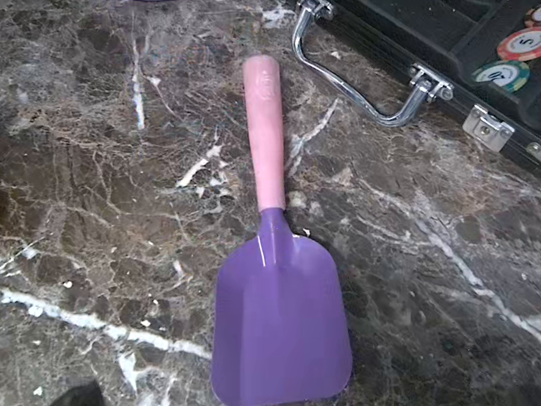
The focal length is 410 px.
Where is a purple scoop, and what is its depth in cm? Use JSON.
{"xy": [280, 324], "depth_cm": 22.6}
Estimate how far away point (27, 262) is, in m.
0.26
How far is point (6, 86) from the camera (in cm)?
31.8
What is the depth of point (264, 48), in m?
0.33
